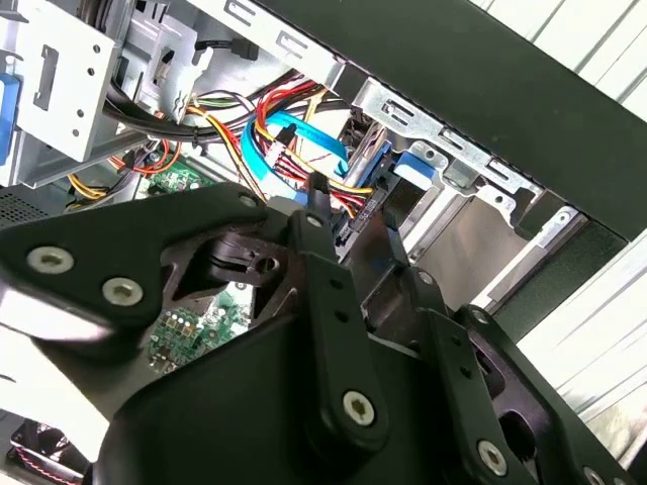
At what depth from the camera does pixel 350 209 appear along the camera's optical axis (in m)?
0.183

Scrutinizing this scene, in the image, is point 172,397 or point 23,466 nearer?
point 172,397

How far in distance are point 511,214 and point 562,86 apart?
56 millimetres

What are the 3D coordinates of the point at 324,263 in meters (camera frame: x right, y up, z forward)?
(0.000, -0.005, 0.098)

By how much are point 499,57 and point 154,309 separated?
133 mm

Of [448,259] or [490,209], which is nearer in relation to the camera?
[490,209]

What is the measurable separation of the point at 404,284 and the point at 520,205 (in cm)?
7.9

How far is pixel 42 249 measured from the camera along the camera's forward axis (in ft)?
0.219

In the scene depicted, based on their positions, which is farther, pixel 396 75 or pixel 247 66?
pixel 247 66

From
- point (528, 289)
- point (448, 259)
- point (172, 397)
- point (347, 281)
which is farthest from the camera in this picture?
point (448, 259)

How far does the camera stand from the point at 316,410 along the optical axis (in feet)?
0.205

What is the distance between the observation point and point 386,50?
0.453 ft

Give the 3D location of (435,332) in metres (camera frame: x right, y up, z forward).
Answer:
(0.027, -0.022, 0.095)

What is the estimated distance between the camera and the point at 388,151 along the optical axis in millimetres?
182

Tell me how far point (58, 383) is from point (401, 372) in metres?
0.065

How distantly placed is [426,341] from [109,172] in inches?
14.05

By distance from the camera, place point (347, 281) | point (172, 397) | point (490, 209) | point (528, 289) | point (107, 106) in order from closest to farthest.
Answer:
1. point (172, 397)
2. point (347, 281)
3. point (528, 289)
4. point (107, 106)
5. point (490, 209)

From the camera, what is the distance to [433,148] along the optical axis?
0.165m

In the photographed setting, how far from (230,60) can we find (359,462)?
1.030ft

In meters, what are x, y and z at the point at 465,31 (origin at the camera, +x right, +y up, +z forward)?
(0.048, 0.070, 0.132)

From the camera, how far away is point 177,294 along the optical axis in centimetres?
9.6

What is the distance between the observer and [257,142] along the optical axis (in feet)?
0.573

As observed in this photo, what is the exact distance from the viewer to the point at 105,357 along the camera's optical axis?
0.217 ft
